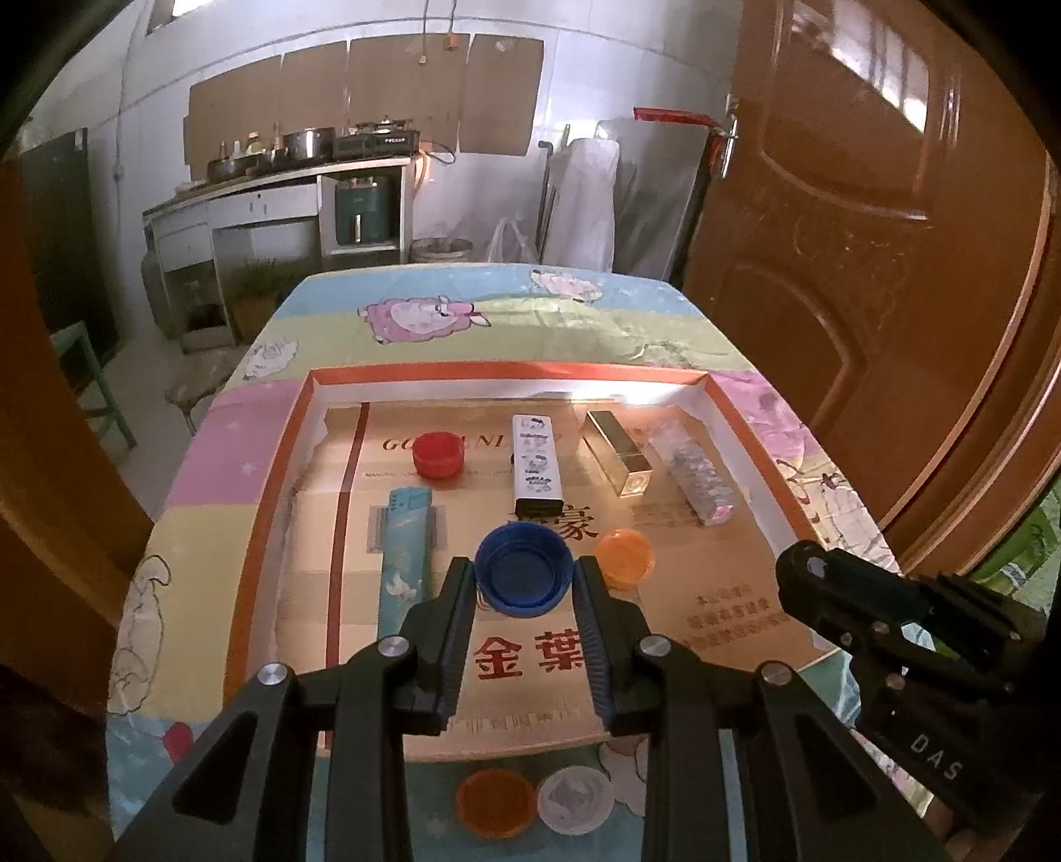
**Question:** Camera's view: is leftward or rightward the way to push the teal lighter so it ends up touching the orange cap seen at (623, 557)?
**Answer:** Rightward

**Question:** Reading the picture as a north-up map, is the teal lighter further north than the white cap seen at (575, 800)?
**Answer:** Yes

**Question:** With depth measured from the camera, does `depth(the white cap seen at (575, 800)) < depth(the teal lighter)` hold?
**Answer:** Yes

**Question:** Listing them right to left as the camera sees them, which should I name first, the orange cap seen at (623, 557) or the teal lighter?
**Answer:** The orange cap

